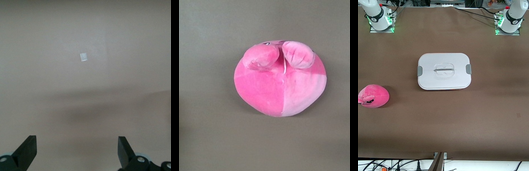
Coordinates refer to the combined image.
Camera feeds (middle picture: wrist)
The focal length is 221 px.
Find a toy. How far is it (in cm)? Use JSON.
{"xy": [279, 86], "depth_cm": 37.5}
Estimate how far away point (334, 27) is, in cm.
49.4
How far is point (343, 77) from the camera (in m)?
0.513
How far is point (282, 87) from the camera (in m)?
0.375
